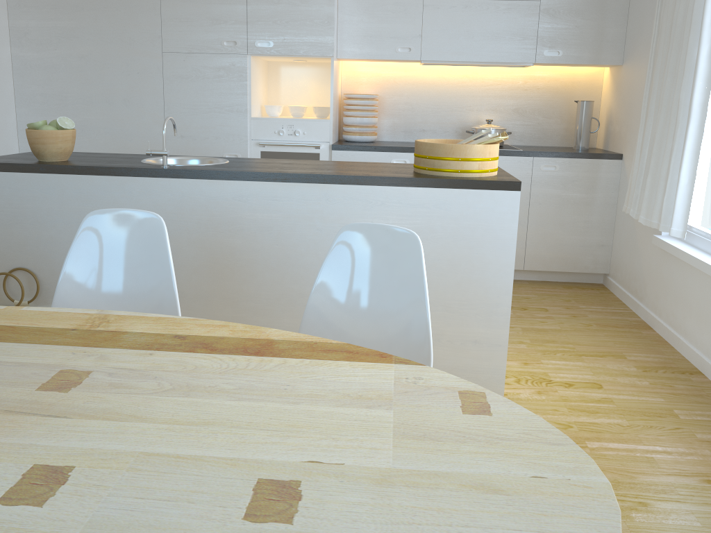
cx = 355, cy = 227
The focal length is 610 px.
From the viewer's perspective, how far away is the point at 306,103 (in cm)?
486

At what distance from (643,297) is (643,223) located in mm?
560

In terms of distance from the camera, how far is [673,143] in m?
3.19

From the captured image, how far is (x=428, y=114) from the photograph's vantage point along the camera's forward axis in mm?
4819

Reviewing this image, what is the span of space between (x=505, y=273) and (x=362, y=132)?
2.31m

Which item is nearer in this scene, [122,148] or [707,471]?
[707,471]

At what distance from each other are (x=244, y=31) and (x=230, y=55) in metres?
0.19

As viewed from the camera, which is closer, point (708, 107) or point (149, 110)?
point (708, 107)

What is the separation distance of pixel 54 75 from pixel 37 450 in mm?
4084

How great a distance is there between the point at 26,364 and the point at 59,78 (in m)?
3.73

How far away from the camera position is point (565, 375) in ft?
9.59

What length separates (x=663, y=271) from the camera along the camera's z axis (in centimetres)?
350

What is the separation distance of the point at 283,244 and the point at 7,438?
67.6 inches

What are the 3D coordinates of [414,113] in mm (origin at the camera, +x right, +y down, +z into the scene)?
(466, -898, 4825)

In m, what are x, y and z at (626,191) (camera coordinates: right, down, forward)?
(1.81, -0.24, 4.11)

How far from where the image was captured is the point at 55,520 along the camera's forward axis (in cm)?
77

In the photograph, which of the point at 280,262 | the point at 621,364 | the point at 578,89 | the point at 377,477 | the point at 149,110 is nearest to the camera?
the point at 377,477

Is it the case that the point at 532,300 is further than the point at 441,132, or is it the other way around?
the point at 441,132

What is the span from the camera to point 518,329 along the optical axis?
3.52 meters

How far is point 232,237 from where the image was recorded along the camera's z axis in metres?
2.64

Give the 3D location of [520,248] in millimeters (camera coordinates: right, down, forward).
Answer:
(1176, 145, 4382)

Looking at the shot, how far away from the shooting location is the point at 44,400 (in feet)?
3.51

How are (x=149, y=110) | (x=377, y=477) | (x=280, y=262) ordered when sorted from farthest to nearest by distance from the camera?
(x=149, y=110), (x=280, y=262), (x=377, y=477)
